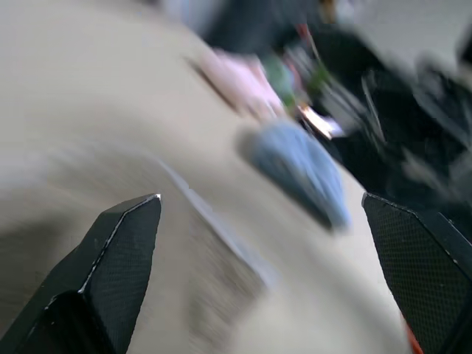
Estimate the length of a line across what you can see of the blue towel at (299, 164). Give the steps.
Real span ≈ 15.4 cm
Endpoints: (260, 132), (343, 200)
Apparent span = sqrt((343 - 260)^2 + (200 - 132)^2) = 107 px
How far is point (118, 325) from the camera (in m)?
0.066
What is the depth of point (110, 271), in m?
0.065
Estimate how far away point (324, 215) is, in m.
0.375
